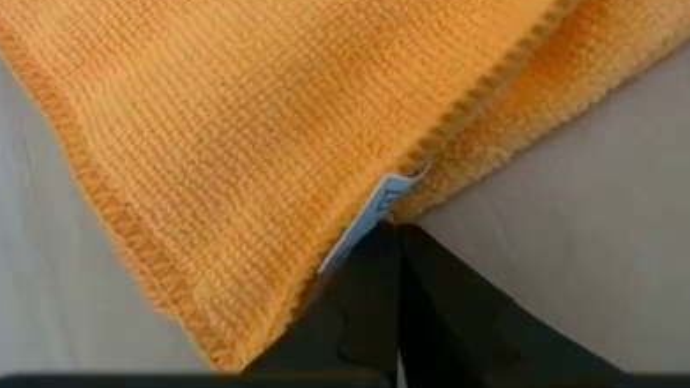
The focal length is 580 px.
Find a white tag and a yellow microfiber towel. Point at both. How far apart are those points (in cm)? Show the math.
White tag: at (396, 184), depth ≈ 9.8 cm
Yellow microfiber towel: at (293, 16), depth ≈ 11.0 cm
Difference in the image plane ≈ 3.7 cm
Depth difference = 11.0 - 9.8 = 1.2 cm
Total distance = sqrt(difference in the image plane^2 + depth difference^2) = sqrt(3.7^2 + 1.2^2) = 3.9 cm
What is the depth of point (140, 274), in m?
0.10
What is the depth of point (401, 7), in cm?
10.8
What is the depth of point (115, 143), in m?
0.11
